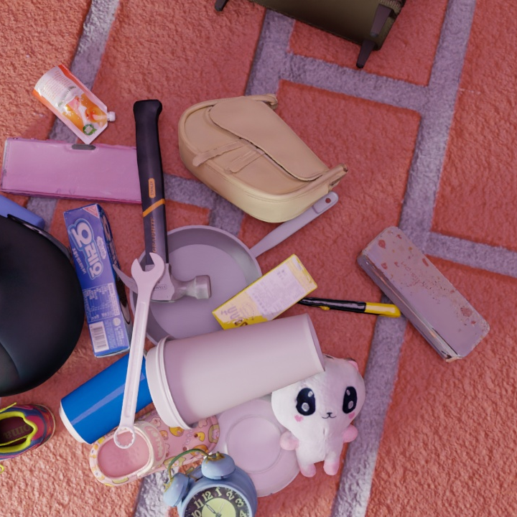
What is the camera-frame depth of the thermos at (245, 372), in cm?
89.3
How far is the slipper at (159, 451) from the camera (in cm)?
94.6
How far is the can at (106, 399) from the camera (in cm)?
95.7
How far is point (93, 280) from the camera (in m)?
0.962
